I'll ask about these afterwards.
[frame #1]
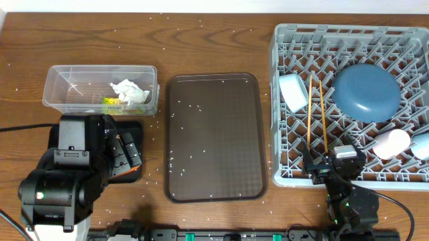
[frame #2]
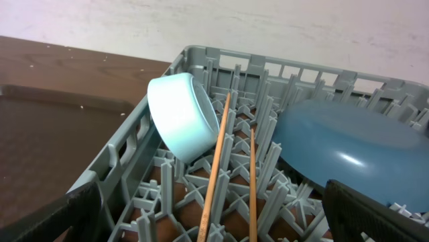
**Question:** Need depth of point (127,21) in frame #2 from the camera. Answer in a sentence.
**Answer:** In camera coordinates, point (127,21) in frame #2 has a depth of 56.5cm.

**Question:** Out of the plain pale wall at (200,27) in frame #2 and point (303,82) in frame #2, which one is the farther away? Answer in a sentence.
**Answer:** Of the plain pale wall at (200,27) in frame #2 and point (303,82) in frame #2, the one with the larger depth is the plain pale wall at (200,27) in frame #2.

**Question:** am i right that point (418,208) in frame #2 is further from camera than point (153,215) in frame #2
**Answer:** Yes

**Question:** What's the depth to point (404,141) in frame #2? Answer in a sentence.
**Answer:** From the lens, point (404,141) in frame #2 is about 23.6cm away.

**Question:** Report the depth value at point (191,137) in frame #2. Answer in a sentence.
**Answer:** The scene depth at point (191,137) in frame #2 is 23.8cm.

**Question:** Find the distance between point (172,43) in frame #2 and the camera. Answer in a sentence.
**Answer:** Point (172,43) in frame #2 has a depth from the camera of 58.5cm.

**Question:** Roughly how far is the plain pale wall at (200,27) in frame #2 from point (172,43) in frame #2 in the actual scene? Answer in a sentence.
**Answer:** The Euclidean distance from the plain pale wall at (200,27) in frame #2 to point (172,43) in frame #2 measures 9.1cm.

